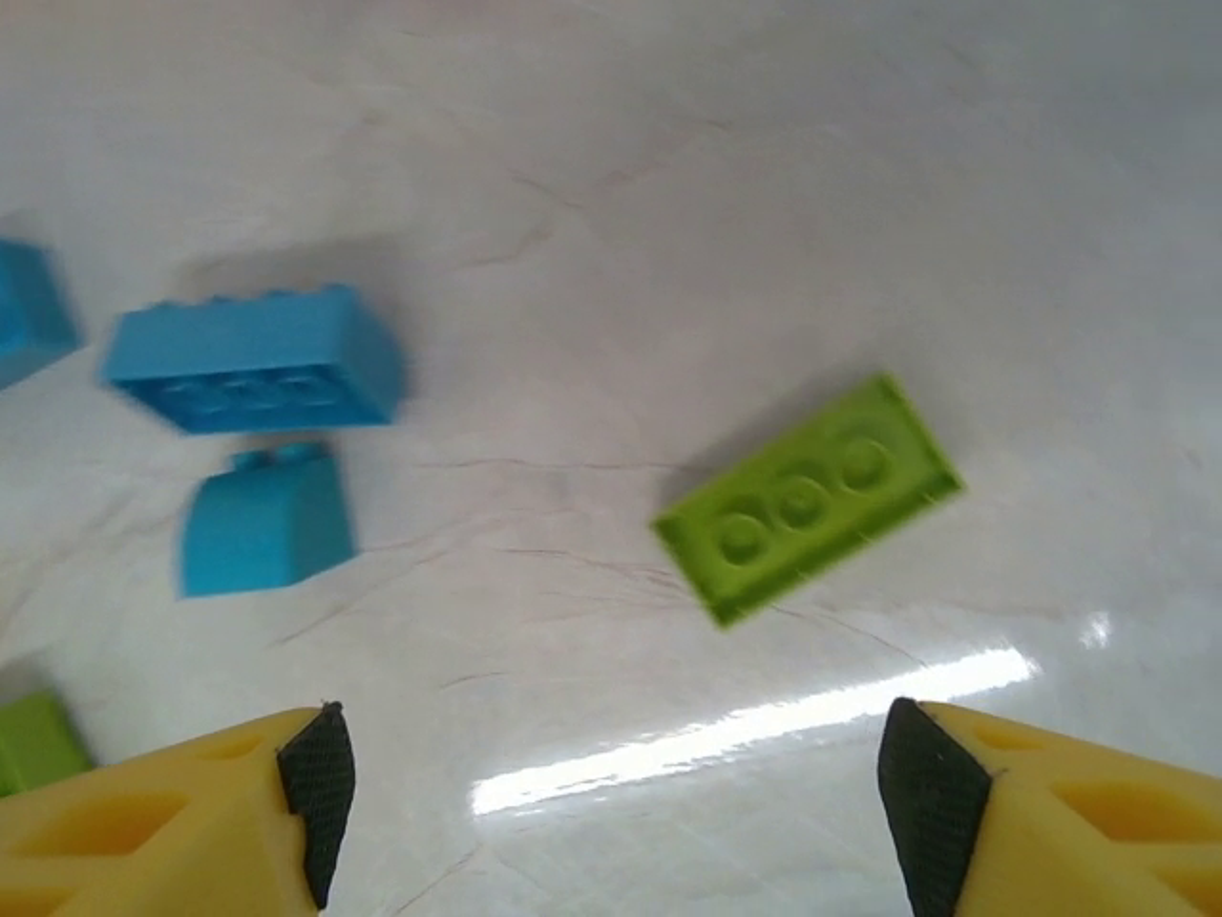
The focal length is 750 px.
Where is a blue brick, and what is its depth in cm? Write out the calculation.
Location: (273, 362)
Edges: (101, 372), (399, 352)
Size in the image = √((399 - 101)² + (372 - 352)²) = 299 px
Physical size ≈ 6.9 cm
Distance = focal length · physical size / size in the image = 750 · 6.9 / 299 = 17.3 cm
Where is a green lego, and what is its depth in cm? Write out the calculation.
Location: (863, 467)
Edges: (689, 578), (924, 428)
Size in the image = √((924 - 689)² + (578 - 428)²) = 279 px
Physical size ≈ 6.3 cm
Distance = focal length · physical size / size in the image = 750 · 6.3 / 279 = 16.9 cm
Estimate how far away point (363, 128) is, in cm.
19.3
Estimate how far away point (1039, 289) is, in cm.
16.6
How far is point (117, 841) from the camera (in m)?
0.070
